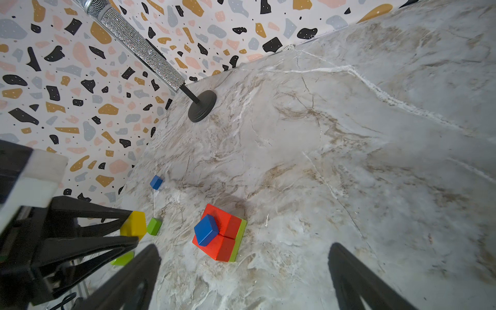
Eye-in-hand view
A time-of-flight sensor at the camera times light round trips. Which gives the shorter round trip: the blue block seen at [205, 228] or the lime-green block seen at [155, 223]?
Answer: the blue block
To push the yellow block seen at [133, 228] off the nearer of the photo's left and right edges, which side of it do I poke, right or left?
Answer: right
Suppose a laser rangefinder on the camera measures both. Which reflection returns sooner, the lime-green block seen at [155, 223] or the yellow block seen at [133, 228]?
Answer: the yellow block
